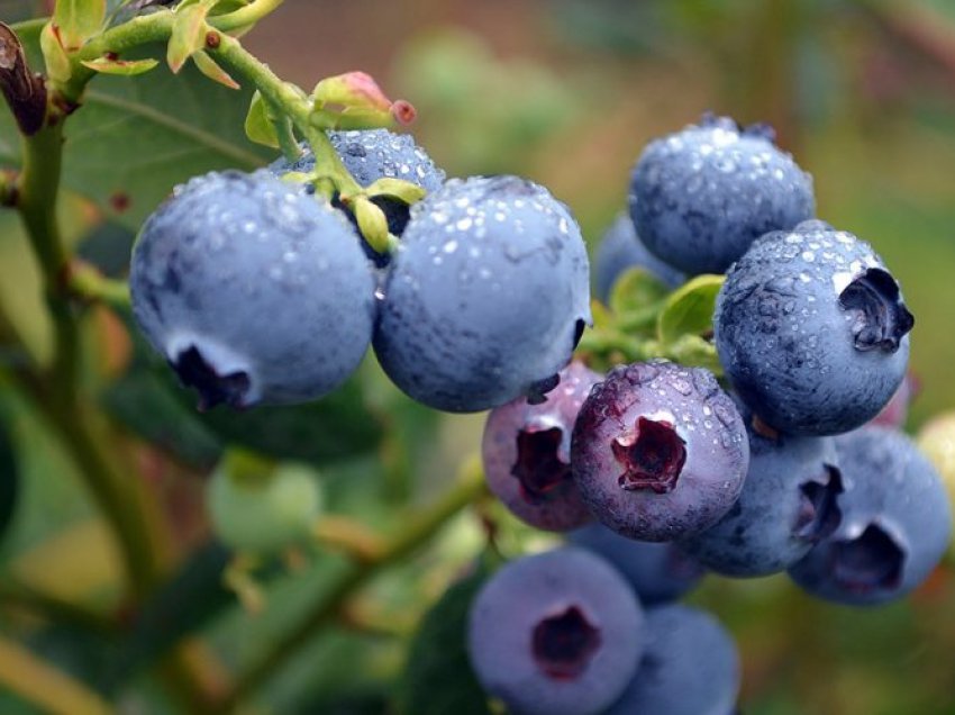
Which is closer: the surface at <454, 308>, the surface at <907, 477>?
the surface at <454, 308>

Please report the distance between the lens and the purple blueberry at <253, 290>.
4.9 in

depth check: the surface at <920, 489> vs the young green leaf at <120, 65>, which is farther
the surface at <920, 489>

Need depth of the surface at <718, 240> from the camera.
6.3 in

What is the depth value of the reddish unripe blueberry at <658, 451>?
5.5 in

